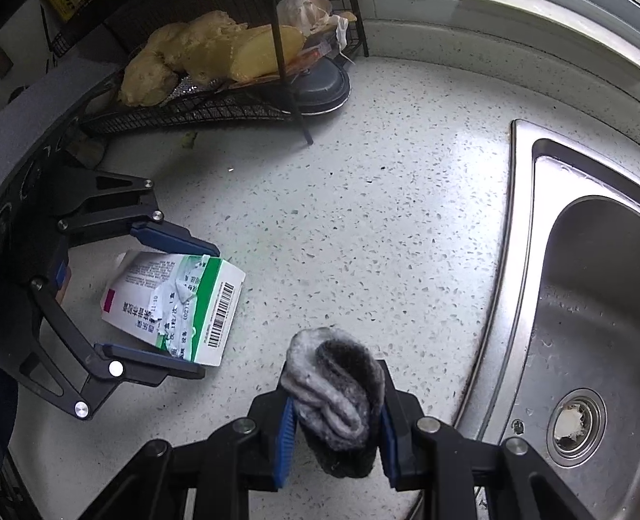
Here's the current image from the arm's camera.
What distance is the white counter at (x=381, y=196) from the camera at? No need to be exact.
Depth: 21 centimetres.
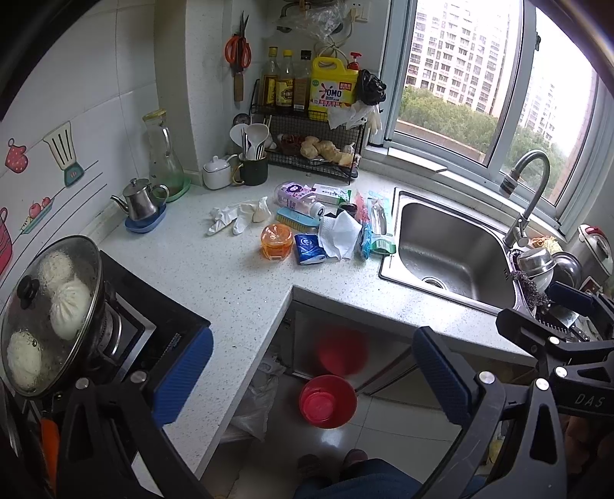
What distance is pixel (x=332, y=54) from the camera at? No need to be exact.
Depth: 52 centimetres.
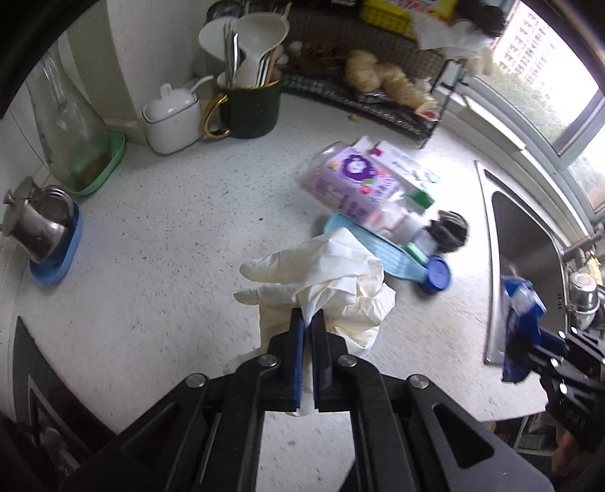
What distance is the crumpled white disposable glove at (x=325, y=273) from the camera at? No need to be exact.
Depth: 11 centimetres.
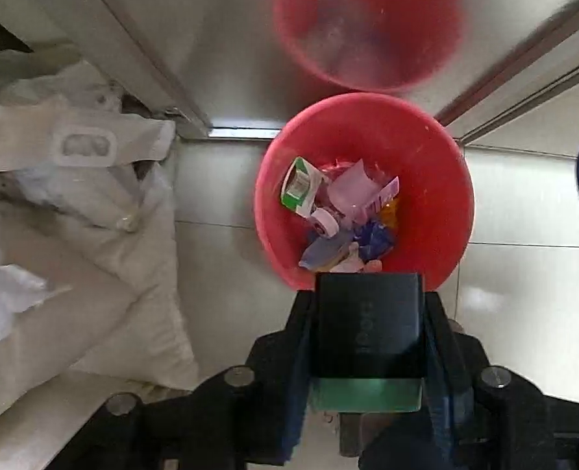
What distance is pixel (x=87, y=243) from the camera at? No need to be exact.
Depth: 40 centimetres.
